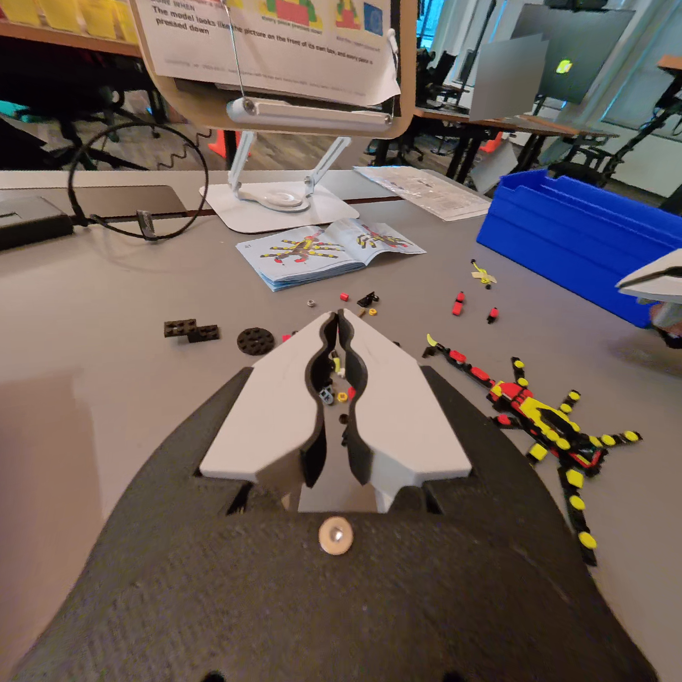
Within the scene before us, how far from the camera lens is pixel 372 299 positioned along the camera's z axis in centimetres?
32.3

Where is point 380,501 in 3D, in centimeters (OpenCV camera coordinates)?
(2.4, 9.6, 17.1)

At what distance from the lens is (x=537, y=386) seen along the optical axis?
0.920 ft

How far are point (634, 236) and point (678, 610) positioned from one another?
383 millimetres

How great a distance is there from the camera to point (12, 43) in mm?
1009

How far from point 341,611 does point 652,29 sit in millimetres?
7805

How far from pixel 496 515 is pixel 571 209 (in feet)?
1.586

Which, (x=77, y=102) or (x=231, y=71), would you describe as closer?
(x=231, y=71)

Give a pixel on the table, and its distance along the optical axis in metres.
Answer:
(111, 295), 0.267 metres

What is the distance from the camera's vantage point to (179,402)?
206 mm

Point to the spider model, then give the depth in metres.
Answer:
[531,417], 0.229 metres

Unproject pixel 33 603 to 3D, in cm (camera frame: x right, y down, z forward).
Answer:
(-13.7, 11.7, 12.8)

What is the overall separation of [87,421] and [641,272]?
44.7cm

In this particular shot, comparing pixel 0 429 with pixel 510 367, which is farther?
pixel 510 367

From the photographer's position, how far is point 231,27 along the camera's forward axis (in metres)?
0.256

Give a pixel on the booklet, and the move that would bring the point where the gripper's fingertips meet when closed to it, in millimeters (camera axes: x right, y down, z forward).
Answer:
[324, 254], offset (-20, -94, 208)

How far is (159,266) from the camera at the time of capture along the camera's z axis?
308 mm

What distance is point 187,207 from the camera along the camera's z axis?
16.20 inches

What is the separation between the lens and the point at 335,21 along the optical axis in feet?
1.020
